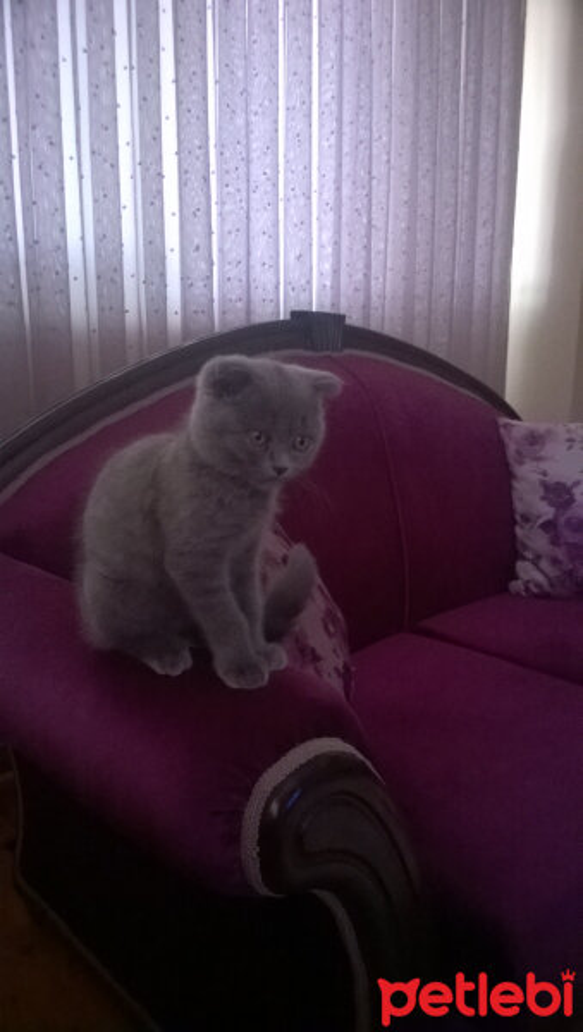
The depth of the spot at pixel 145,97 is 1426 millimeters.
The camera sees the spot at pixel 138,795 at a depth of 748 millimeters.
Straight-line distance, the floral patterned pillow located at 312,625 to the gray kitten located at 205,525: 258 millimeters.
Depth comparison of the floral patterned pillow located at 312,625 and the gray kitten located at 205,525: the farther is the floral patterned pillow.
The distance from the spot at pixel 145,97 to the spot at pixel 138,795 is 1085 millimeters.
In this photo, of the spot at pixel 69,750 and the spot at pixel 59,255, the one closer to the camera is the spot at pixel 69,750.
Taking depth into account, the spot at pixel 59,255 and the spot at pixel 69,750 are 821 millimeters apart.
